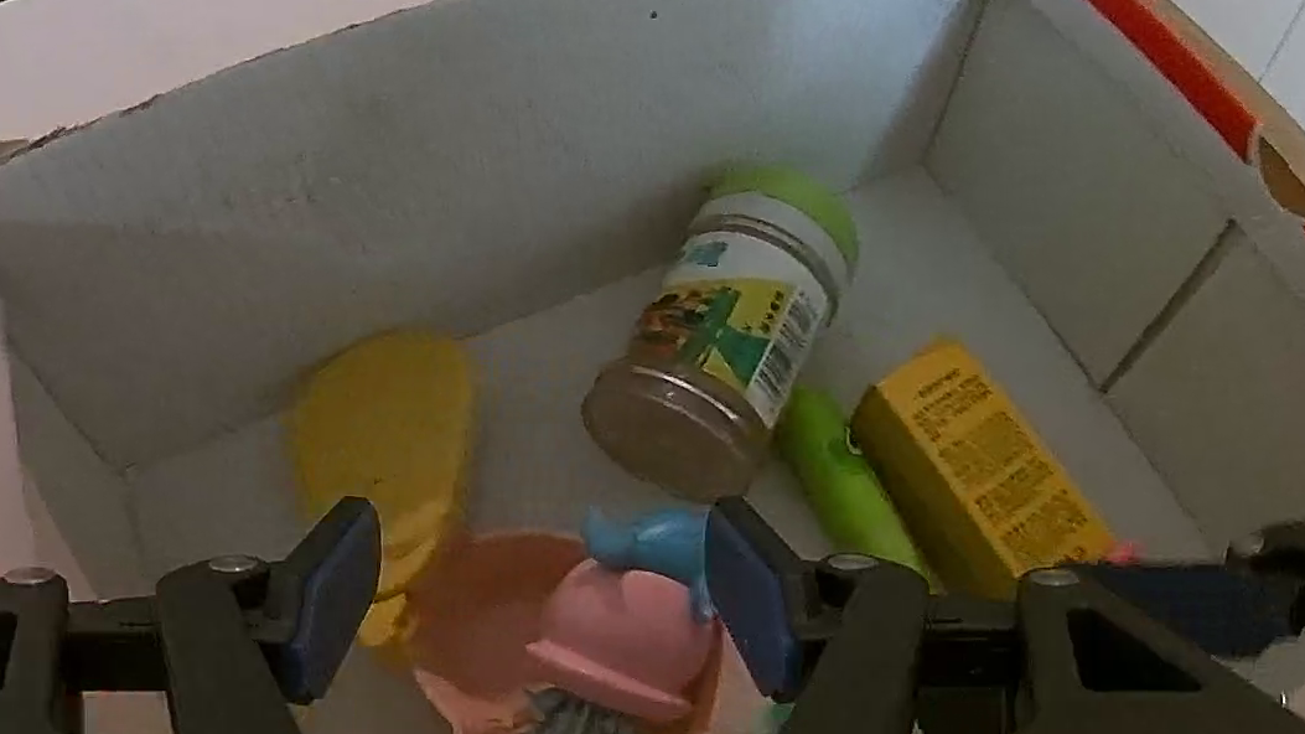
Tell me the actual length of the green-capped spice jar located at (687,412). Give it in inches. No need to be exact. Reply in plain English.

I'd say 3 in.

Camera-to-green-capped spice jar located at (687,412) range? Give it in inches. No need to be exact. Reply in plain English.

Depth: 8 in.

